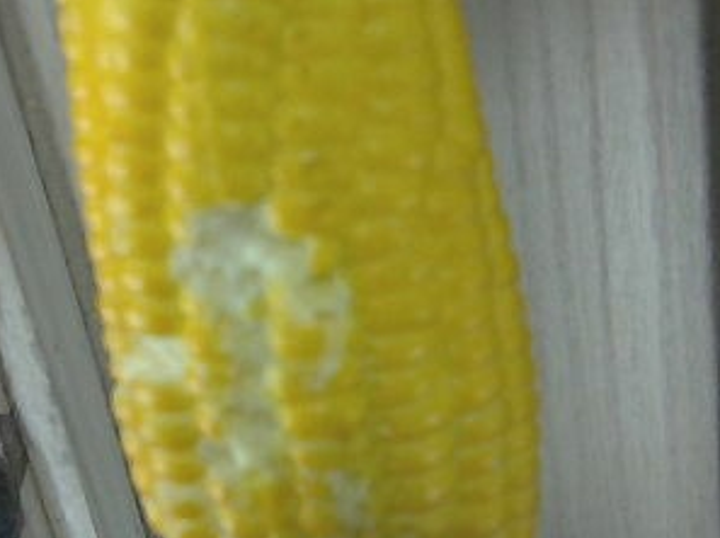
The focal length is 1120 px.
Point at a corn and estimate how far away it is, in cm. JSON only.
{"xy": [316, 330], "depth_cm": 11.1}
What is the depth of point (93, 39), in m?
0.110
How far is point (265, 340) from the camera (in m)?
0.112
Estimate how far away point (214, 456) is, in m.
0.117
